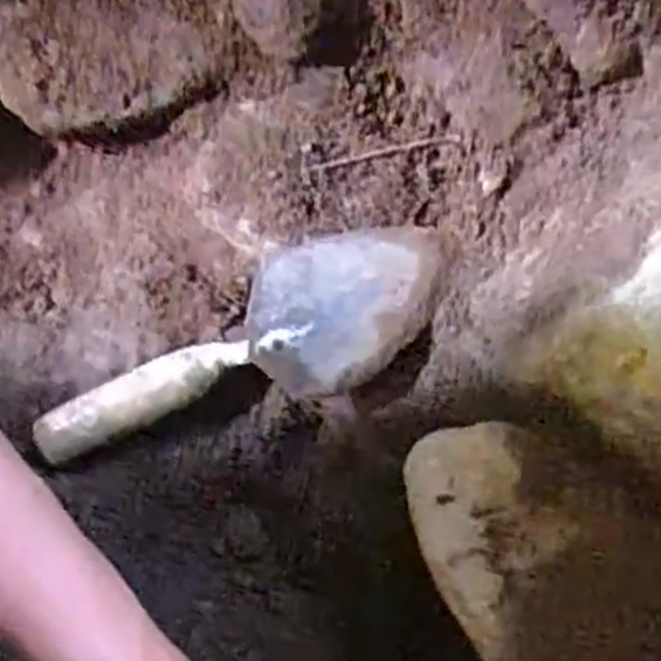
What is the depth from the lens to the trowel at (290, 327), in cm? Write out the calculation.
Edges: (46, 412), (415, 340)
Actual size across the view ≈ 22.6 cm
Size in pixels = √((415 - 46)² + (412 - 340)²) = 376 px
Focal length ≈ 930 px
Distance = focal length · actual size / size in pixels = 930 · 22.6 / 376 = 55.9 cm
